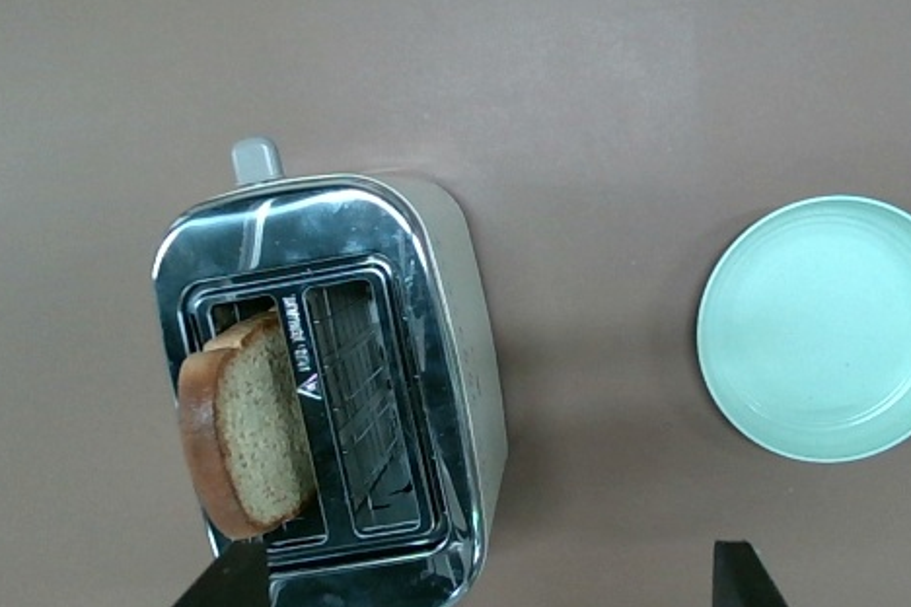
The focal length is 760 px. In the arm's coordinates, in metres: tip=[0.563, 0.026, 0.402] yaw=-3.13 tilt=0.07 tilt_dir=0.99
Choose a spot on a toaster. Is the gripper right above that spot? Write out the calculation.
Toaster: at (364, 265)
Spot straight below the gripper: (549, 275)
Offset right in the image ≈ -0.090 m
Offset up in the image ≈ 0.034 m
Image right, in the arm's axes = (cos(yaw), sin(yaw)) = (cos(-3.13), sin(-3.13)) = (-1.000, -0.012)
Image up, in the arm's axes = (-sin(yaw), cos(yaw)) = (0.012, -1.000)
Move = offset right * image right + offset up * image up = -0.090 * (-1.000, -0.012) + 0.034 * (0.012, -1.000) = (0.090, -0.033) m
Target = tip + move = (0.563, 0.026) + (0.090, -0.033) = (0.653, -0.007) m
Distance to move = sqrt(0.090^2 + (-0.033)^2) = 0.096 m
Lined up (within 0.02 m)? 0.096 >= 0.02, so no
